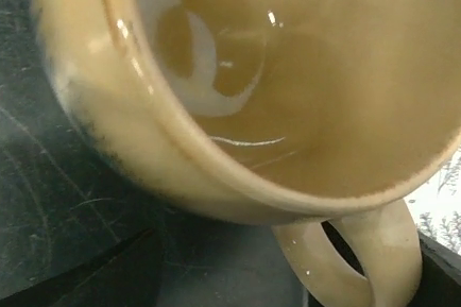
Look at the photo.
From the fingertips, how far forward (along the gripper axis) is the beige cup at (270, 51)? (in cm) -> 5.4cm along the approach axis.
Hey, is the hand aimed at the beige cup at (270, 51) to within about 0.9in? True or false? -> false
